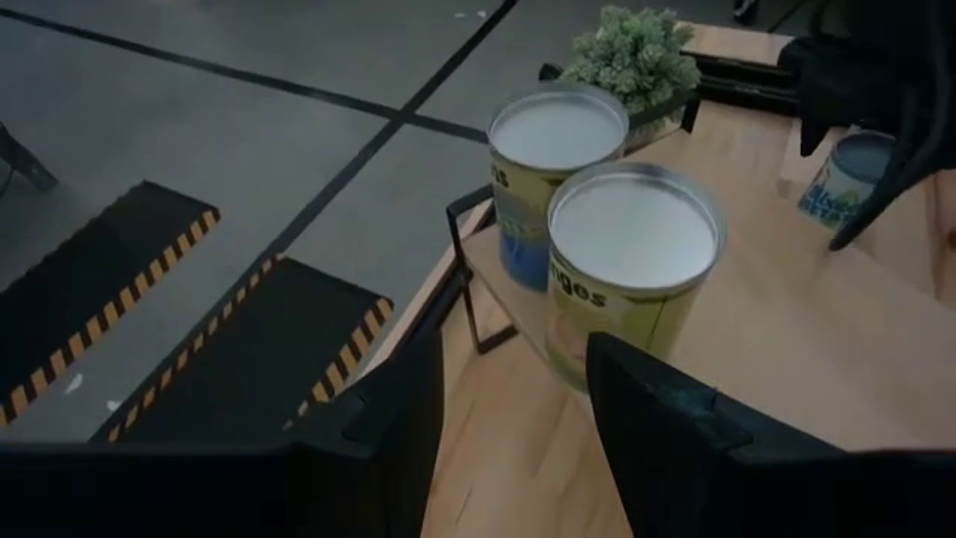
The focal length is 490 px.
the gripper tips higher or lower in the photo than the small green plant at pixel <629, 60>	lower
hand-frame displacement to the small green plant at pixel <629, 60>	right 133 millimeters / up 91 millimeters / forward 416 millimeters
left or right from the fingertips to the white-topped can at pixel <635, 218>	right
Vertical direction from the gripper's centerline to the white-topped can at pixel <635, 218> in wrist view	up
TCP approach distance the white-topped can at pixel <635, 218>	91 millimeters
